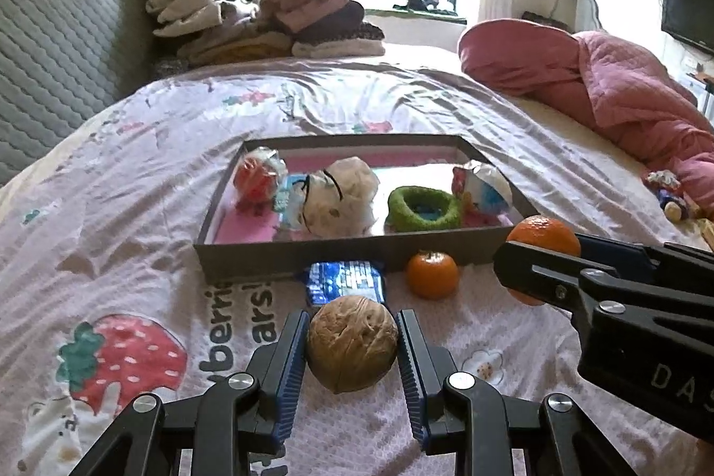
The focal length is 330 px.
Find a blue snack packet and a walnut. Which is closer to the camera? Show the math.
Blue snack packet: at (332, 281), depth ≈ 21.9 cm
Walnut: at (353, 336), depth ≈ 10.2 cm
Compare the depths: 10.2 < 21.9
Closer to the camera: walnut
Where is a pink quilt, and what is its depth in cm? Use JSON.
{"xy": [600, 79], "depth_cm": 59.4}
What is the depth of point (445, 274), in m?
0.23
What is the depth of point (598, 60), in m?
0.64
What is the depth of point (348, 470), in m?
0.14
